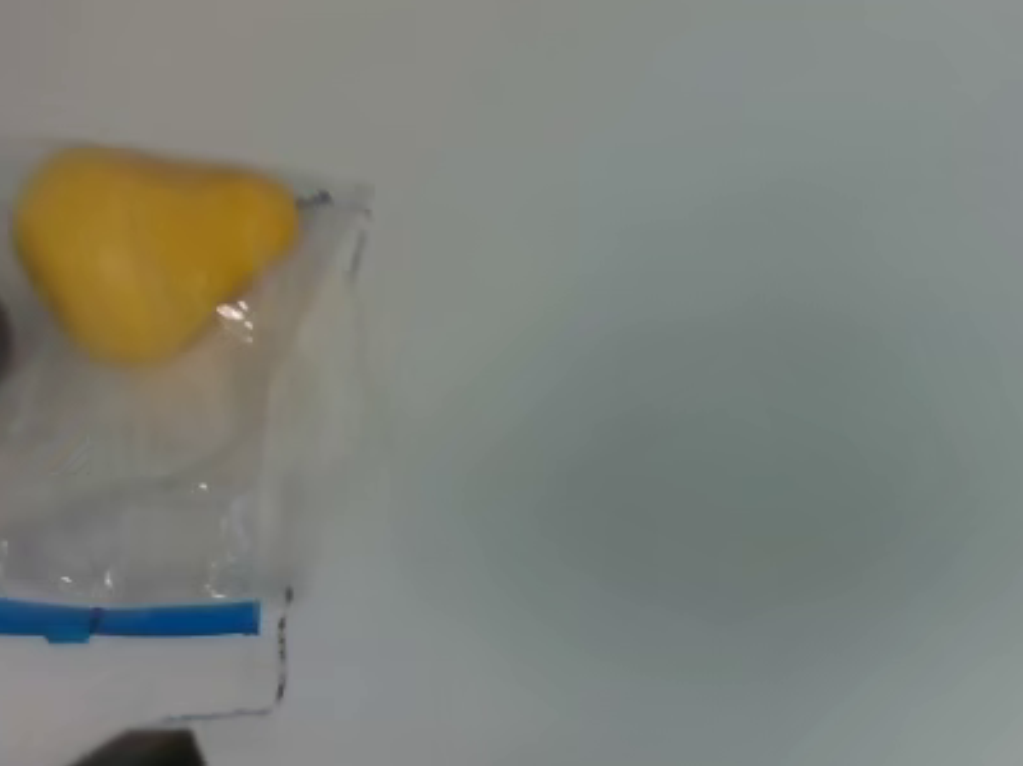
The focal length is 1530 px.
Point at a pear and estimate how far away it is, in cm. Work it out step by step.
Location: (144, 246)
Endpoints: (134, 364), (165, 157)
Size in the image = sqrt((165 - 134)^2 + (364 - 157)^2) = 209 px
True size ≈ 6.8 cm
Depth = focal length * true size / size in the image = 1530 * 6.8 / 209 = 49.8 cm
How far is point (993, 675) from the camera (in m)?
0.453
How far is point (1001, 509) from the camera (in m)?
0.486
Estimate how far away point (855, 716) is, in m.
0.447
